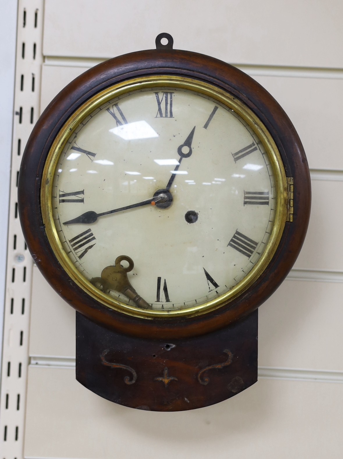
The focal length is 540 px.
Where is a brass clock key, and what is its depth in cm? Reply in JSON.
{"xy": [120, 281], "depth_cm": 49.5}
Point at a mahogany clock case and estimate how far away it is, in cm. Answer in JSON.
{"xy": [181, 69], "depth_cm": 49.7}
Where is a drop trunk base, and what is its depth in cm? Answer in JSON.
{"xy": [167, 366], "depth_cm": 50.3}
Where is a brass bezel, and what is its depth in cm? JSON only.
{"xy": [178, 84], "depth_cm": 49.5}
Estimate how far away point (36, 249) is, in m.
0.50
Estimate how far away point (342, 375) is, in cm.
58.0
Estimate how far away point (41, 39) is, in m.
0.58
